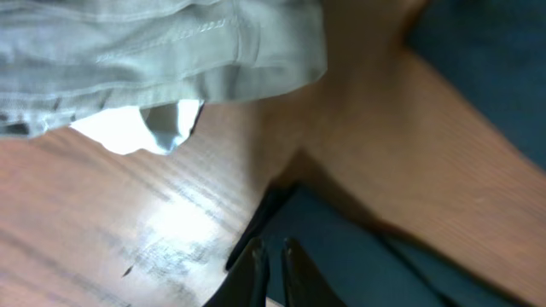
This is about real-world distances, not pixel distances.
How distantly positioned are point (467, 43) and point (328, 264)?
0.556ft

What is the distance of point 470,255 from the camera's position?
0.19 m

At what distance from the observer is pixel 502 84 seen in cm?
18.0

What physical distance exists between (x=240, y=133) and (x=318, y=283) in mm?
120

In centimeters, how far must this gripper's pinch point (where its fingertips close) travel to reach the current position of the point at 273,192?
8.1

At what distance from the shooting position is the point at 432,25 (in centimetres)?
17.4

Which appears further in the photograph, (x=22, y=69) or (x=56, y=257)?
(x=56, y=257)

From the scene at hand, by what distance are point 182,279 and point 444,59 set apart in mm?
219

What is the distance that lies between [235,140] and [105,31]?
0.09 meters

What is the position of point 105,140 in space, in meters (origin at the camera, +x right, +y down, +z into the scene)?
(-0.085, -0.007, 0.138)

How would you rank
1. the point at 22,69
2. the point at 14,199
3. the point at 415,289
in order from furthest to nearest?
the point at 415,289
the point at 14,199
the point at 22,69

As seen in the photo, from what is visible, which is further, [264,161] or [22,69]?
[264,161]

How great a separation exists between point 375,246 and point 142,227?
151 millimetres

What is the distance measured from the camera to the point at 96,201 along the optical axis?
168mm

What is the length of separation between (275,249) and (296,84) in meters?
0.10

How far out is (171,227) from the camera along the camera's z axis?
0.17 m

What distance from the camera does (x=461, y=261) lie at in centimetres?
18.8

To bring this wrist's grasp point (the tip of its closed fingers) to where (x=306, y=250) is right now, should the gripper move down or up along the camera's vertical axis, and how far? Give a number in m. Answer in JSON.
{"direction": "down", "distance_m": 0.029}

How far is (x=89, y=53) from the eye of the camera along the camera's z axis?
4.39 inches

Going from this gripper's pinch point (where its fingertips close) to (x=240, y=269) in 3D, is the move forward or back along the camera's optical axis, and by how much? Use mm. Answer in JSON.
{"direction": "back", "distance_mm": 26}

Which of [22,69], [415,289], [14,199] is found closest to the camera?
[22,69]

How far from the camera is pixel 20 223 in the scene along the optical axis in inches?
6.53

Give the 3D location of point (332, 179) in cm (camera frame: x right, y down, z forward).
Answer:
(3.6, 1.6, 17.7)

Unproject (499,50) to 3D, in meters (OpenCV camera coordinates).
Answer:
(0.146, -0.067, 0.178)

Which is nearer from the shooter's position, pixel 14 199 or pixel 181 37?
pixel 181 37

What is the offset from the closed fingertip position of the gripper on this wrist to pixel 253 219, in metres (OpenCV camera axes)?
(-0.013, 0.008, 0.081)

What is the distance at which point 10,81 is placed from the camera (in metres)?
0.10
